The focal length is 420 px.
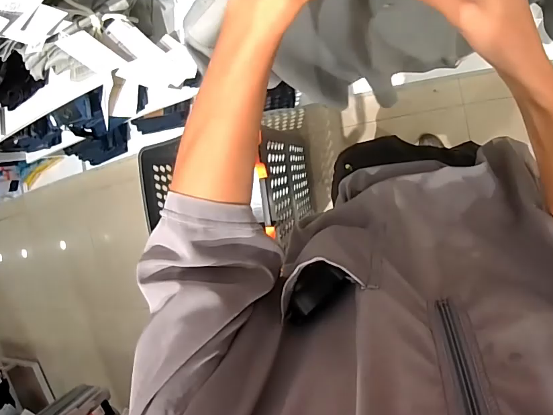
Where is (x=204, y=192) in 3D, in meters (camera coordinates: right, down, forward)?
(-0.053, -0.010, 0.302)

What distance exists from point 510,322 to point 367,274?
4.98 inches

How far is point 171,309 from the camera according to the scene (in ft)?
0.984

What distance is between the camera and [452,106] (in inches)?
50.99

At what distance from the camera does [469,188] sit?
0.383 metres

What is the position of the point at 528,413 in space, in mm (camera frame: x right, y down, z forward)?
(130, 116, 174)

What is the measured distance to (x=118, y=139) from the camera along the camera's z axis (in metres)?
1.602

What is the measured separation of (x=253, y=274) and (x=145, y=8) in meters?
0.578

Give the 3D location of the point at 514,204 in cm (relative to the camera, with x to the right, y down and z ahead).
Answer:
(24.1, -0.3, 37.2)

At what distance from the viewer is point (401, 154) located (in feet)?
1.964

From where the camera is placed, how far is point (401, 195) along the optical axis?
0.405 metres

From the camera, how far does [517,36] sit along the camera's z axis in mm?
210

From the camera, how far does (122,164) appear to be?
1884 mm

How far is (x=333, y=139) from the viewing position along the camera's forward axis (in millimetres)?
1464
